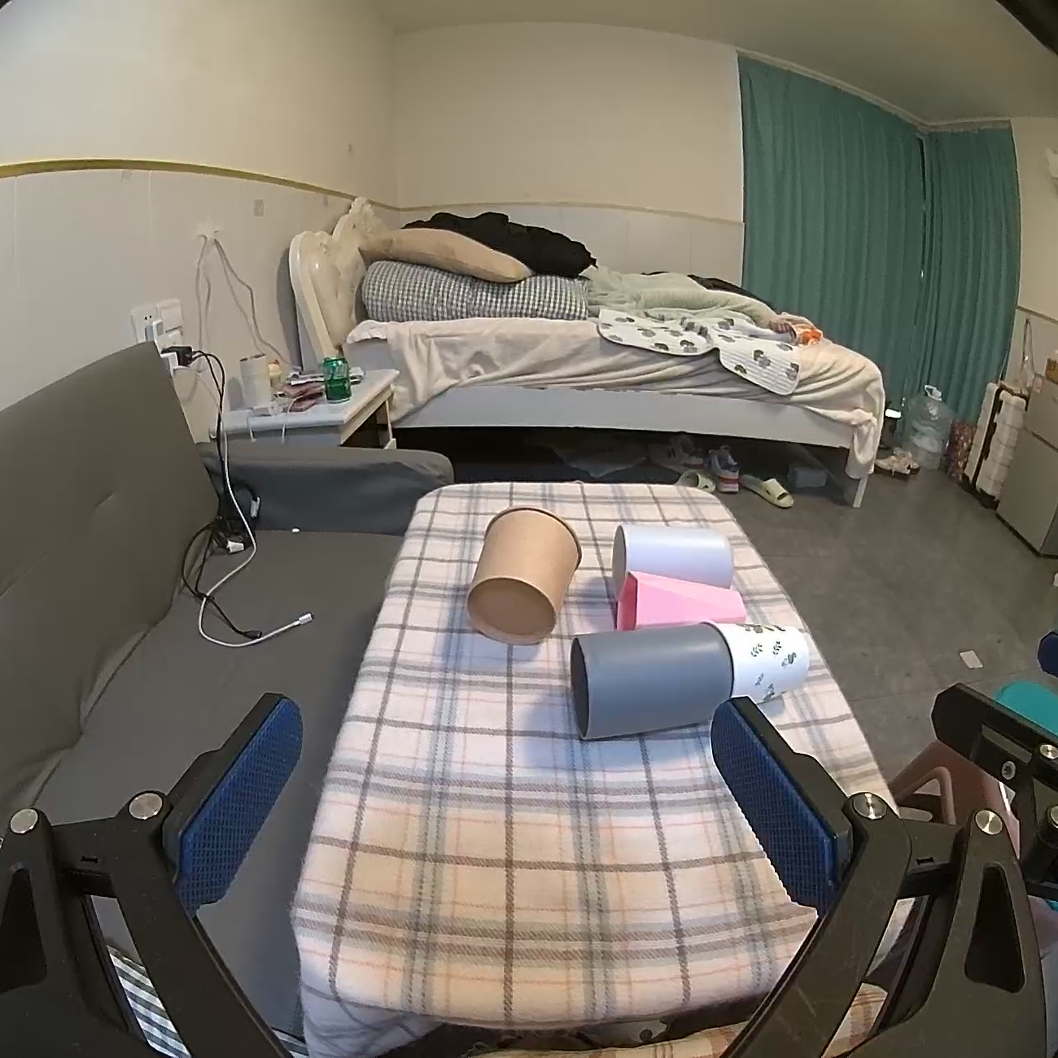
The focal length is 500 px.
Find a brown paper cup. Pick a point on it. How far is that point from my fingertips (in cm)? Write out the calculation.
Where the fingertips would meet: pixel (503, 687), depth ≈ 13.1 cm
Brown paper cup: pixel (530, 556), depth ≈ 39.1 cm
Ahead = object depth - fingertip depth = 39.1 - 13.1 = 26.0 cm
Right of the fingertips ≈ 2.0 cm
Down from the fingertips ≈ -3.5 cm
Distance = √(ahead² + right² + down²) = √(26.0² + 2.0² + (-3.5)²) = 26.3 cm
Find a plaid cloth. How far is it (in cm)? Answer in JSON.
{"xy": [399, 291], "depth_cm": 160.3}
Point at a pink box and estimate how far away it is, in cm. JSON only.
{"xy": [647, 601], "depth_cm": 36.2}
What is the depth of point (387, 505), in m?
0.940
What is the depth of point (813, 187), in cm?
211.4
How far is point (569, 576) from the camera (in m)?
0.418
